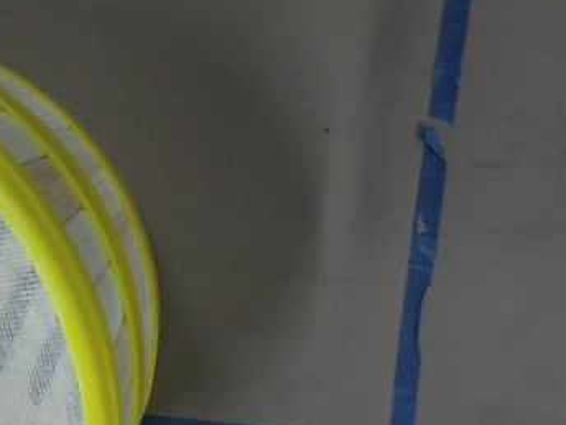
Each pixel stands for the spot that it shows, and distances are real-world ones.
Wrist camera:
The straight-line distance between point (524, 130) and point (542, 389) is 10 cm.
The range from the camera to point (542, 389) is 31 cm.
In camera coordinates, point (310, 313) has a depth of 30 cm.
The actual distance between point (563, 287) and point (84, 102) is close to 20 cm.
